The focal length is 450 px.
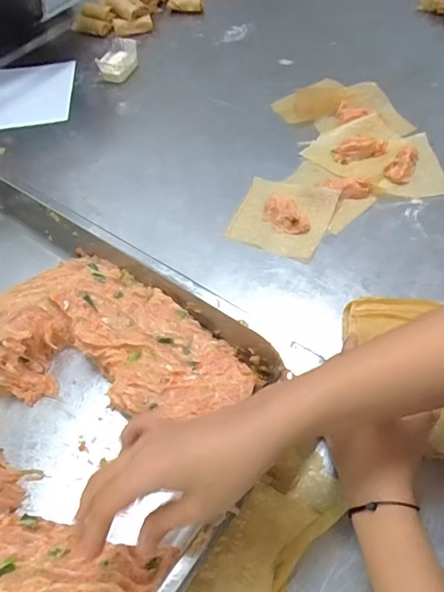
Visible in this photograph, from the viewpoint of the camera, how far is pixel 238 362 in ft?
1.389

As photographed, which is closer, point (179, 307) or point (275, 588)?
point (275, 588)

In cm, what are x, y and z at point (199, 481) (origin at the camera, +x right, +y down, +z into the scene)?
(-1.3, 10.7, 25.9)

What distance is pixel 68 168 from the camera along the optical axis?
65.1 cm

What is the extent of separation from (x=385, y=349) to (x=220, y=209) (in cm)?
35.3

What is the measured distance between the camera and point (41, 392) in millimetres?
449

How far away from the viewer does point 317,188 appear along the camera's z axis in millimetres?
575

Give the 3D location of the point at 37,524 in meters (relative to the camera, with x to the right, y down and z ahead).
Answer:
(-0.151, 0.187, 0.367)

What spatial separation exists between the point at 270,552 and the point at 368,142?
0.511 m

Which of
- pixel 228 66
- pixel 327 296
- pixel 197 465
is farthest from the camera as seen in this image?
pixel 228 66

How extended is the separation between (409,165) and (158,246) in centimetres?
34.4

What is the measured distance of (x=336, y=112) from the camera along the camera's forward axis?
672 millimetres

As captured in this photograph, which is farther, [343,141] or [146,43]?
[146,43]

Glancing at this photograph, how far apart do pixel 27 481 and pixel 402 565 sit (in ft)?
1.023

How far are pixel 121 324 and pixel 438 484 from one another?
325mm

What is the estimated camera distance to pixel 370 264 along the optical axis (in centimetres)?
51.7

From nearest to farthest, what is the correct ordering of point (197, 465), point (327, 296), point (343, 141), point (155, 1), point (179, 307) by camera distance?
point (197, 465), point (179, 307), point (327, 296), point (343, 141), point (155, 1)

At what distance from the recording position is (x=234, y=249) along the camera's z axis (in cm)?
55.1

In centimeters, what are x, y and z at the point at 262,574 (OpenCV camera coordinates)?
(3.0, 20.8, 33.5)

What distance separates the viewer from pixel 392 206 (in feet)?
1.864

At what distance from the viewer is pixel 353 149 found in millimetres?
612

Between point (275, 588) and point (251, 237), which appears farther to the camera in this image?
point (251, 237)

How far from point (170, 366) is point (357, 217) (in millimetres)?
306
